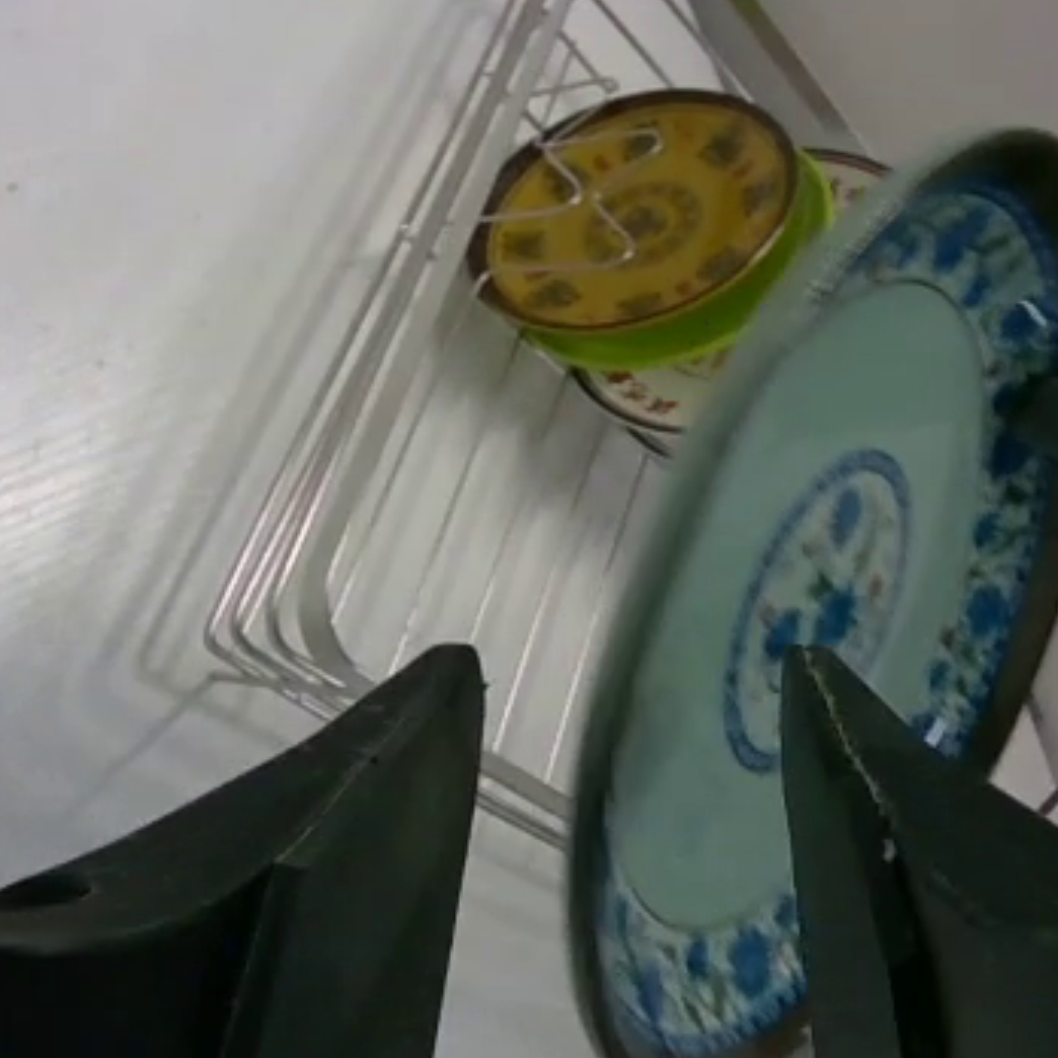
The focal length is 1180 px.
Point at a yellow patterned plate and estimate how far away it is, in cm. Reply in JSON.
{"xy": [633, 214], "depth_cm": 51.1}
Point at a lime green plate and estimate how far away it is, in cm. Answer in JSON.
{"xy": [664, 342], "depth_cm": 48.0}
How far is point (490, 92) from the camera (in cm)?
55.4
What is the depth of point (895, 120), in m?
0.777
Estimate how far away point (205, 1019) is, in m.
0.060
